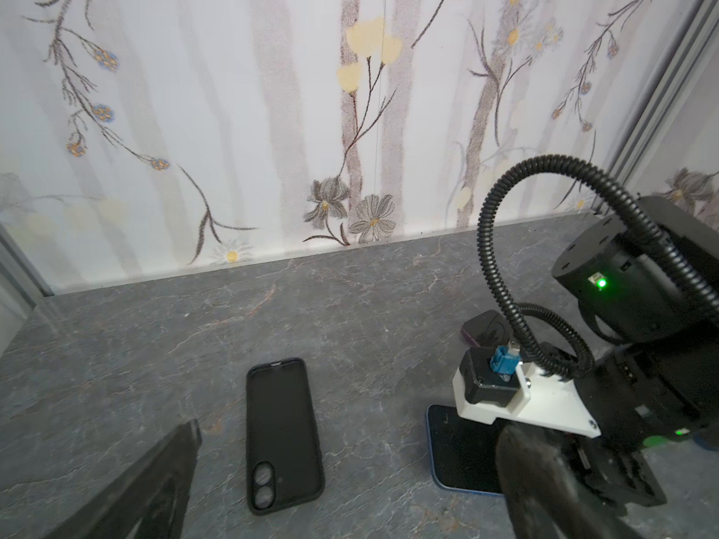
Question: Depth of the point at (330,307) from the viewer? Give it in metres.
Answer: Close to 0.471 metres.

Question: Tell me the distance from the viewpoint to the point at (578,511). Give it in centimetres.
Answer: It's about 6.2 centimetres away.

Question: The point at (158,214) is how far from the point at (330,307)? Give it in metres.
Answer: That's roughly 0.323 metres.

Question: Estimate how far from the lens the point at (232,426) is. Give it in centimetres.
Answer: That's 33.3 centimetres.

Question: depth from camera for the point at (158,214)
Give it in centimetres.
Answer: Estimated at 48.3 centimetres.

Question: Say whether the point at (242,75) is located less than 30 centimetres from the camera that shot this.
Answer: no

